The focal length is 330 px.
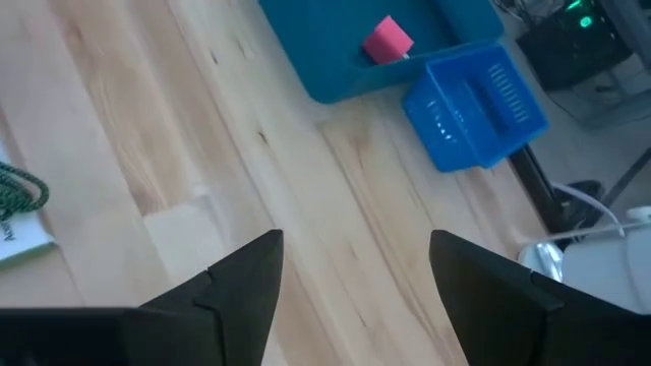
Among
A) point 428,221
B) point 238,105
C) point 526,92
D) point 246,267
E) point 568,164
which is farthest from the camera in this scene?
point 568,164

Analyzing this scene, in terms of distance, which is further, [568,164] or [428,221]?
[568,164]

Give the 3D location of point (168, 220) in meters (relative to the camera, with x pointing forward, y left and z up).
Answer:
(0.217, 0.105, -0.023)

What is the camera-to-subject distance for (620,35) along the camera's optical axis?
204.8 centimetres

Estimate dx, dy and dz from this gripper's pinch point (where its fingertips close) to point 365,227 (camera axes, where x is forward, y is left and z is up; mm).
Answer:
(178, -23, -18)

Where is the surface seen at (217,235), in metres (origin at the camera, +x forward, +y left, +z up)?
(0.229, 0.076, -0.035)

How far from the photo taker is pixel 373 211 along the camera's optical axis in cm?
29.6

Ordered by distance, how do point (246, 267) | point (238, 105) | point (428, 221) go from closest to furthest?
point (246, 267) < point (238, 105) < point (428, 221)

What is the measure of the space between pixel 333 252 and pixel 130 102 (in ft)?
0.604

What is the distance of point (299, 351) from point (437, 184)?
0.212 metres

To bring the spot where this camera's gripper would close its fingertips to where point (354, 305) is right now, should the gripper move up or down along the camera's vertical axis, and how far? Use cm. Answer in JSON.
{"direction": "down", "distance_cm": 7.6}

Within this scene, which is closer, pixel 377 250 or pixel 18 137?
pixel 18 137

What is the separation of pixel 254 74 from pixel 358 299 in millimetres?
205

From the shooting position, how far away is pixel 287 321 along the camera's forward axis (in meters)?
0.232

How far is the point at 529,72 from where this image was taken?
7.756 ft

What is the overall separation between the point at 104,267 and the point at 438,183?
0.968 ft

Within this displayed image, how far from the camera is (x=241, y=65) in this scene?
0.280m

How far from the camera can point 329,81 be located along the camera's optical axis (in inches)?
10.87

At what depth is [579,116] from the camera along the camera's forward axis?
8.160ft

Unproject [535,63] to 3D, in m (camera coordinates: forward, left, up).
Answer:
(2.390, -1.518, 0.885)

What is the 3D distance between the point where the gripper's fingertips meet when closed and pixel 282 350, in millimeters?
155

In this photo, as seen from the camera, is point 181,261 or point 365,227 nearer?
point 181,261

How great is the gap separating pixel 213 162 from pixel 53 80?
110mm

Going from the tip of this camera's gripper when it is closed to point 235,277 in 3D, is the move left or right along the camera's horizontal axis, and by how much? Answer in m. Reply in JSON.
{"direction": "left", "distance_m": 0.030}

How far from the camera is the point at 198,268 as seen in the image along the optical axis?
0.711ft

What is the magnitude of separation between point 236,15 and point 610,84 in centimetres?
311.2

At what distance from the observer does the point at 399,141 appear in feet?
1.108
